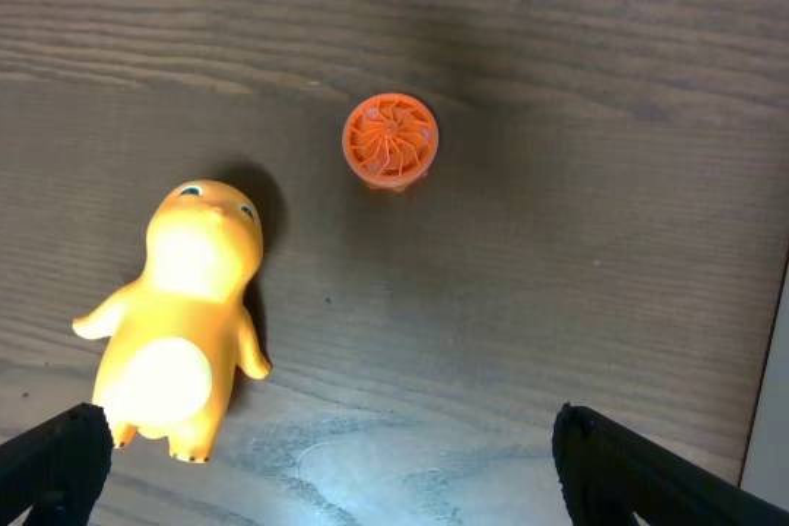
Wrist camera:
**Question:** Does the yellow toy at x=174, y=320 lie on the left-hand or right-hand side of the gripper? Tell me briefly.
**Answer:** The yellow toy at x=174, y=320? left.

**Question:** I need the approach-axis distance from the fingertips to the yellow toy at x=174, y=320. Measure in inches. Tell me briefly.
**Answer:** Roughly 4.7 in ahead of the tips.

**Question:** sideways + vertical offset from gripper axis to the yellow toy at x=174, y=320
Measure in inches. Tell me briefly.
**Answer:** You'd move 2.8 in left and 2.0 in down.

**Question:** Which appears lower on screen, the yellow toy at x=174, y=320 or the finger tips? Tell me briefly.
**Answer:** In the picture, the finger tips appear lower than the yellow toy at x=174, y=320.

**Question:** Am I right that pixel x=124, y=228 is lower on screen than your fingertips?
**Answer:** No.

